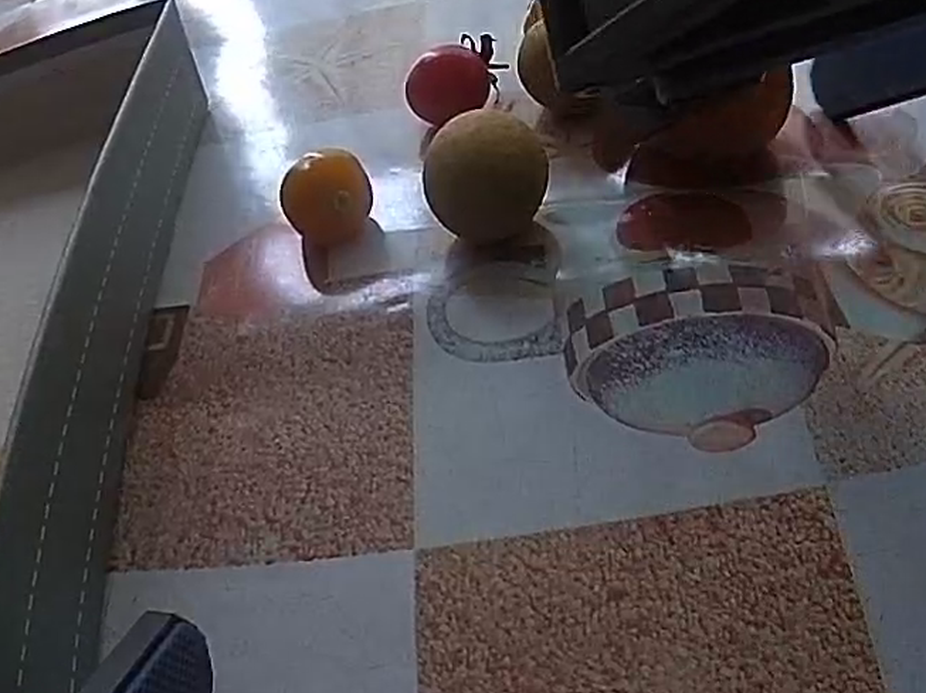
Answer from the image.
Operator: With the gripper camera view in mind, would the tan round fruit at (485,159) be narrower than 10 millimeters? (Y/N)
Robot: N.
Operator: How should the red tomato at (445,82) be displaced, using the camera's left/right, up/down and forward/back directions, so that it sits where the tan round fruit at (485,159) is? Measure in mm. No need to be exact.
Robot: 13 millimeters to the right; 27 millimeters down; 32 millimeters back.
